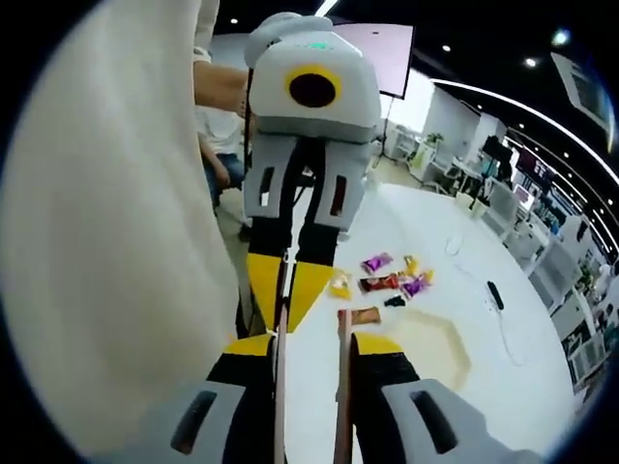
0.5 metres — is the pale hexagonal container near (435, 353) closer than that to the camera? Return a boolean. True
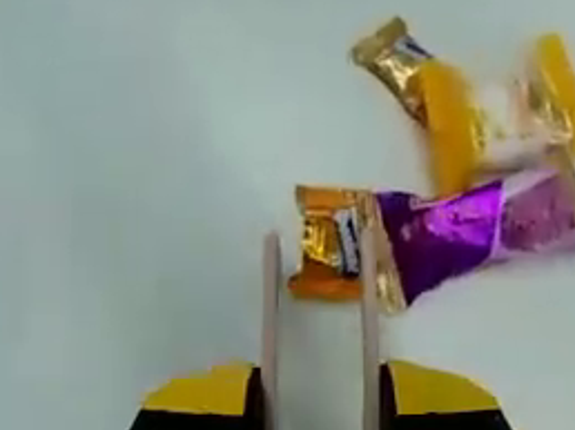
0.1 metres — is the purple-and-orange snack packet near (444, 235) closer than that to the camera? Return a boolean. False
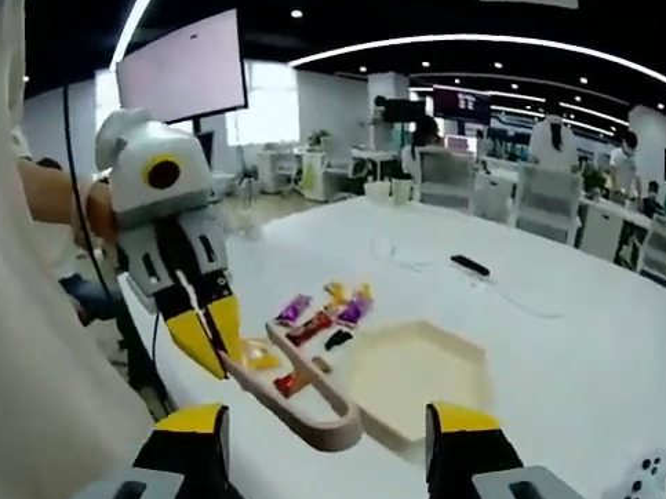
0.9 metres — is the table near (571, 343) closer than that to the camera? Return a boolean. True
